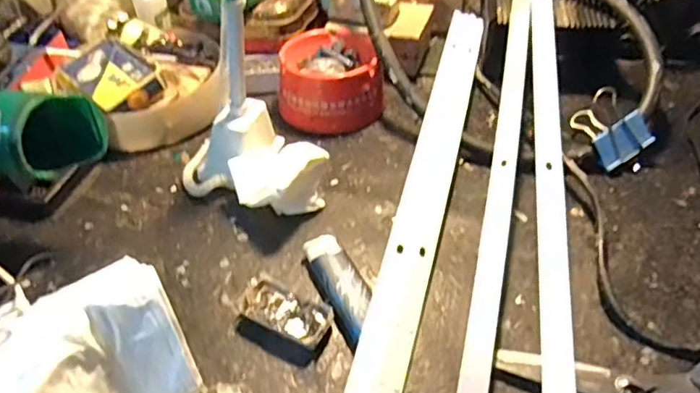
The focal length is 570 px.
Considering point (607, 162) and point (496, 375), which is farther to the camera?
point (607, 162)

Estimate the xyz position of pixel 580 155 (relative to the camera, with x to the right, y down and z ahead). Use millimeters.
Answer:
(164, -29, 410)

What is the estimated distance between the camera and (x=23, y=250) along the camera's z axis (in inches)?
14.03

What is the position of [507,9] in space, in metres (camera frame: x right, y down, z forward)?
(0.128, -0.152, 0.469)

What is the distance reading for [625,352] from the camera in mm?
304

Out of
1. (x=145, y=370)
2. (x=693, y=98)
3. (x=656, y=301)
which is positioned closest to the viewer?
(x=145, y=370)

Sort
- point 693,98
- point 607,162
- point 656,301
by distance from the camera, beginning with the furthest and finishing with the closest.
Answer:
point 693,98
point 607,162
point 656,301

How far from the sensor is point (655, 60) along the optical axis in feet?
1.413

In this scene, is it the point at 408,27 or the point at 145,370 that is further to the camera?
the point at 408,27

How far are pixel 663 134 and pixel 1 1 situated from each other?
1.764 feet

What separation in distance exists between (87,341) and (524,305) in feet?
0.749

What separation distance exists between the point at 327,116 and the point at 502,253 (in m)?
0.185

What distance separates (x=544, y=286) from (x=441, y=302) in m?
0.057

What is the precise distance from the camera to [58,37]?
1.523 feet

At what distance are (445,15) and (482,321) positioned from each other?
34.9cm

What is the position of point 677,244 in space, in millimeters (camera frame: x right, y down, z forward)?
(206, 30, 363)

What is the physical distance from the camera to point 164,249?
355 millimetres

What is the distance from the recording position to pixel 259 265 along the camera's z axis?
0.345 m

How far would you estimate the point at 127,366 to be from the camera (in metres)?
0.270

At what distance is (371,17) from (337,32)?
0.048 meters

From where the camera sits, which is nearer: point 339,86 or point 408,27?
point 339,86

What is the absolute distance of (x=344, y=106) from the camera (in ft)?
1.439

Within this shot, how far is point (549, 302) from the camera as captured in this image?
299 mm
